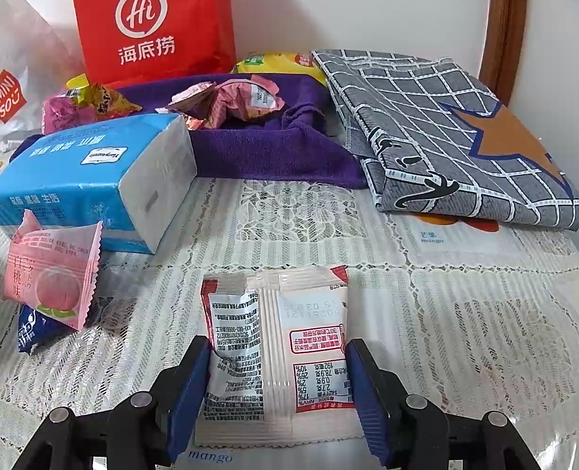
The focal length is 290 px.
Looking at the blue tissue pack @ column 92, row 176 and pixel column 79, row 402, what sits nearer the lens is pixel column 79, row 402.
Looking at the purple towel @ column 272, row 157 and the pink packet @ column 52, row 275, what sits nearer the lens is the pink packet.
Looking at pixel column 452, row 162 and pixel column 354, row 389, what sits nearer the lens is pixel column 354, row 389.
Looking at the white sachet @ column 276, row 356 and pixel column 379, row 246, what sits nearer the lens is the white sachet @ column 276, row 356.
Looking at the small dark blue packet @ column 36, row 327 and pixel column 234, row 176, what sits nearer the lens is the small dark blue packet @ column 36, row 327.
